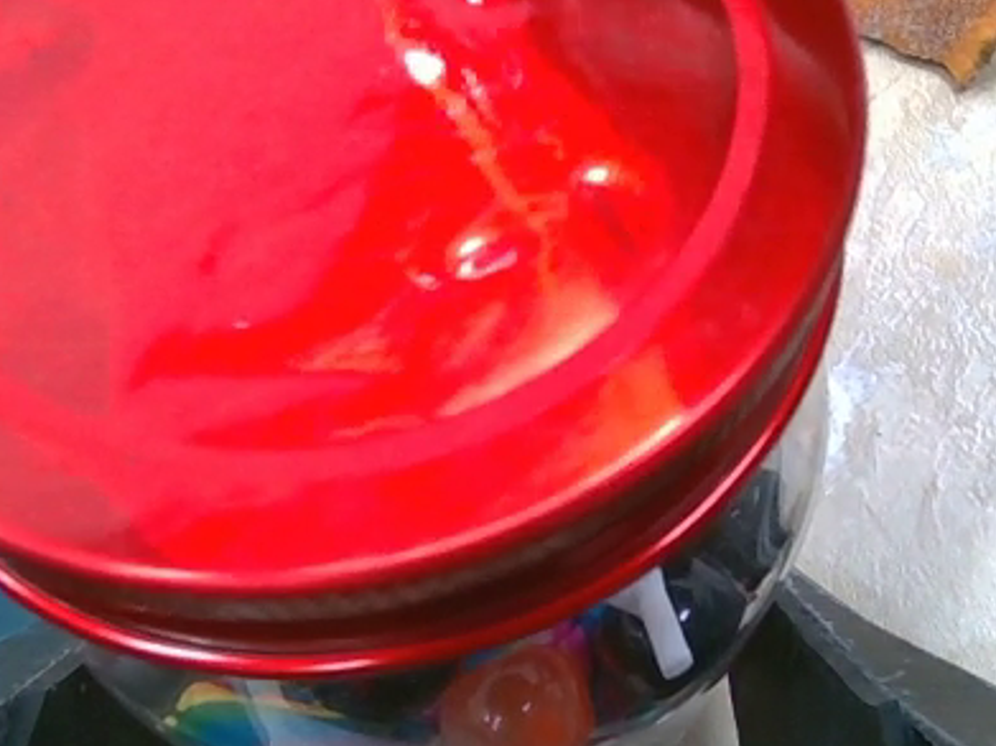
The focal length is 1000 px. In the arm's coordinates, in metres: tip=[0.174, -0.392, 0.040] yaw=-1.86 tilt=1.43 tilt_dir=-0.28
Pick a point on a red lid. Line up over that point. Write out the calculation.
Red lid: at (309, 192)
Going straight down, the gripper lands at: (478, 566)
Gap right in the picture ≈ 0.001 m
Gap up in the picture ≈ -0.021 m, after correcting for the viewing angle (in raw pixels, the point is above the landing spot)
Picture right, in the arm's axes = (cos(yaw), sin(yaw)) = (cos(-1.86), sin(-1.86)) = (-0.285, -0.958)
Picture up, in the arm's axes = (-sin(yaw), cos(yaw)) = (0.958, -0.285)
Move = gap right × picture right + gap up × picture up = 0.001 × (-0.285, -0.958) + (-0.021) × (0.958, -0.285) = (-0.020, 0.005) m
Goal = tip + move = (0.174, -0.392) + (-0.020, 0.005) = (0.154, -0.387) m
Distance to move = √((-0.020)² + 0.005²) = 0.021 m
Lined up already (within 0.02 m)? 0.021 ≥ 0.02, so no
